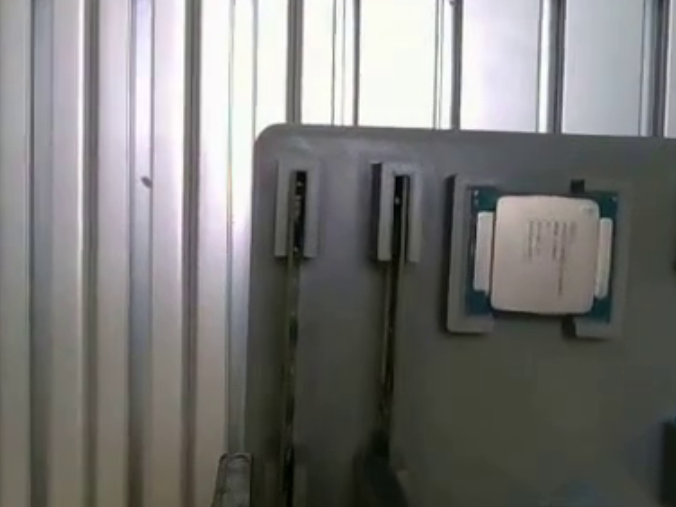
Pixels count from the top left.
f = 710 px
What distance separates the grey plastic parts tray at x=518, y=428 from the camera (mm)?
282 mm.
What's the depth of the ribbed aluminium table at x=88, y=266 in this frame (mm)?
274 mm.
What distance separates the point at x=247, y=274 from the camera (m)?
0.279 m.
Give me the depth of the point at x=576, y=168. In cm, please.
28.0 cm.
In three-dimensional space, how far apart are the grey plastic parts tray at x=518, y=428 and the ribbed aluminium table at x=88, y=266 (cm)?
18.0 cm.
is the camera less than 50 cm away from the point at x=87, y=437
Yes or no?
Yes.
